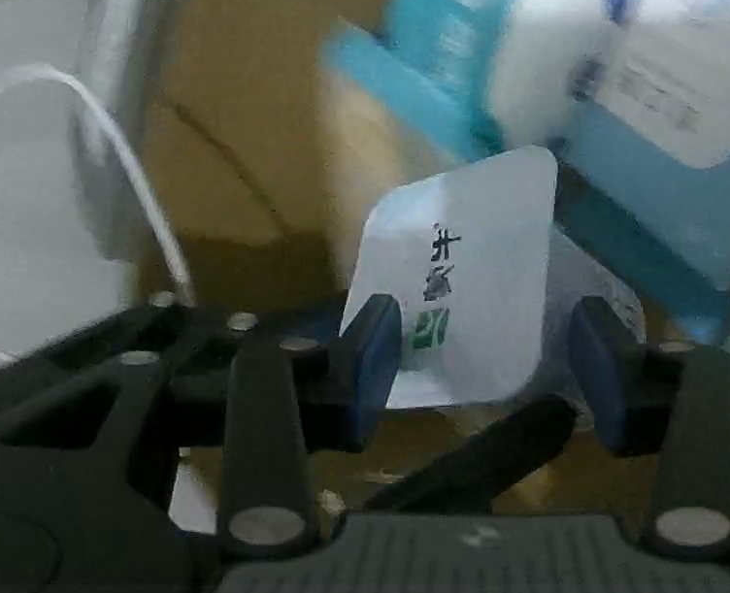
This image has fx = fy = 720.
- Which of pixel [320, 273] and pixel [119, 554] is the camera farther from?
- pixel [320, 273]
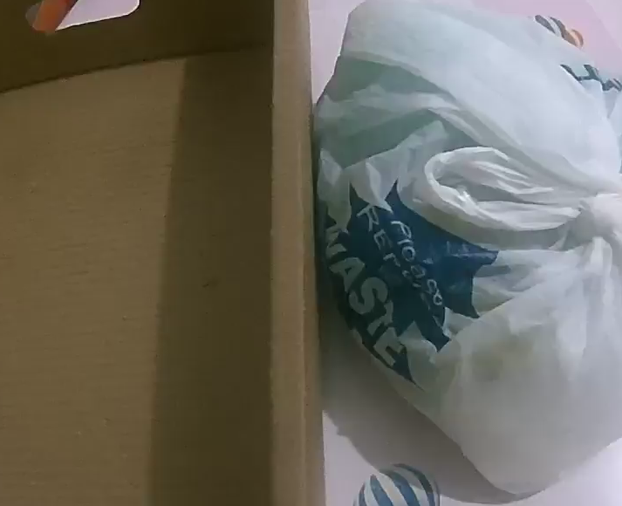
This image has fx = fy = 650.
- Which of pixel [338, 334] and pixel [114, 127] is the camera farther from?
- pixel [114, 127]
